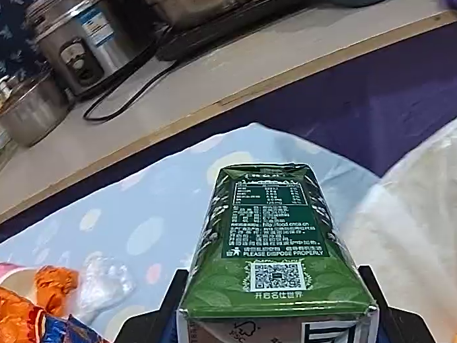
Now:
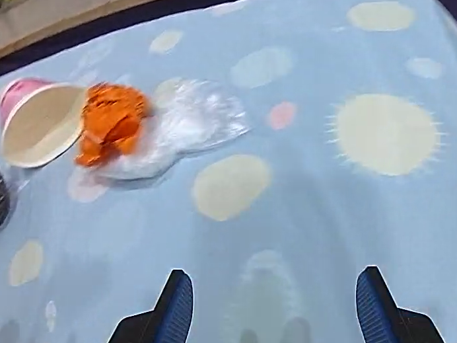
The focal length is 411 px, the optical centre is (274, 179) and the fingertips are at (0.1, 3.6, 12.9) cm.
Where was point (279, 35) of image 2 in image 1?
[161, 202]
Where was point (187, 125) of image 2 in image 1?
[98, 291]
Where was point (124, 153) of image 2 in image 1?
[60, 316]
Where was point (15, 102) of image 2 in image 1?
out of view
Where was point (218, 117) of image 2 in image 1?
[116, 282]
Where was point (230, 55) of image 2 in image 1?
[129, 227]
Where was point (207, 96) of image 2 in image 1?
[107, 268]
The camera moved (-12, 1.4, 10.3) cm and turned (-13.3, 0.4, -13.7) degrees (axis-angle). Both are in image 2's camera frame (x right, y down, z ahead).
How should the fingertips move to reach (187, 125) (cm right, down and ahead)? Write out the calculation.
In image 1: (98, 291)
Lens distortion: too large to triangulate
Depth ≈ 24.4 cm
Right of the camera = (x - centre x) · depth / focal length = (187 - 274) · 24.4 / 411 = -5.2 cm
Down from the camera = (y - centre y) · depth / focal length = (125 - 179) · 24.4 / 411 = -3.2 cm
Offset = (right, down, depth) - fingertips = (-5.2, -3.2, 24.4) - (0.1, 3.6, 12.9) = (-5.3, -6.8, 11.5) cm
Between the fingers? no
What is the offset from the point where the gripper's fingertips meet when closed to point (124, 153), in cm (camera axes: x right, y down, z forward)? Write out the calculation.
In image 1: (60, 316)
Lens distortion: too large to triangulate
Depth ≈ 22.8 cm
Right of the camera ≈ -8.7 cm
Down from the camera ≈ -1.5 cm
Offset = (right, down, depth) - fingertips = (-8.7, -1.5, 22.8) - (0.1, 3.6, 12.9) = (-8.8, -5.1, 9.9) cm
Between the fingers? no
